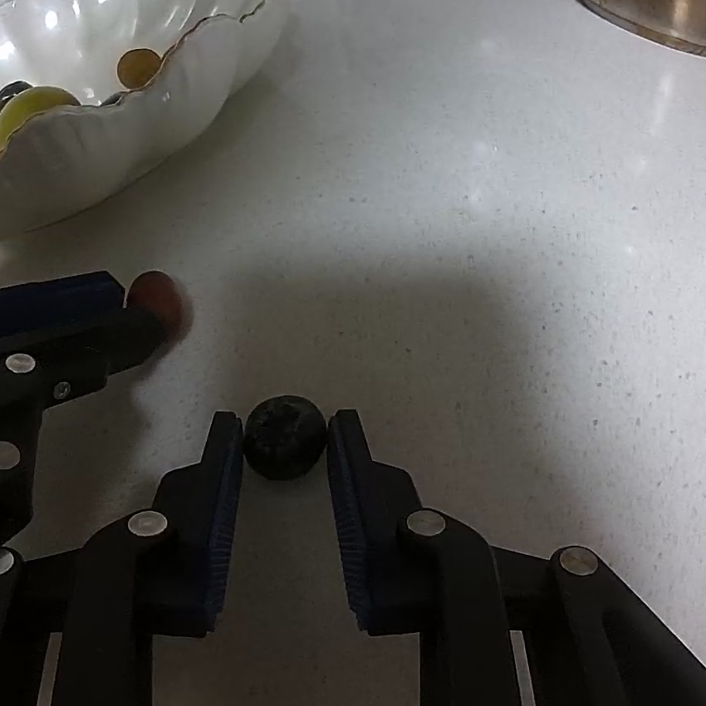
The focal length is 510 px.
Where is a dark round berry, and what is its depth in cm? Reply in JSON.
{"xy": [286, 448], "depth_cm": 11.9}
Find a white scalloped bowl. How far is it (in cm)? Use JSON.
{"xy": [78, 191], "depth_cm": 17.4}
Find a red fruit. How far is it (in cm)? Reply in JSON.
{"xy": [163, 295], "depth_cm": 15.9}
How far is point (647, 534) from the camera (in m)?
0.095
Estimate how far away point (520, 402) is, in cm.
12.8
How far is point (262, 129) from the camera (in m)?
0.231
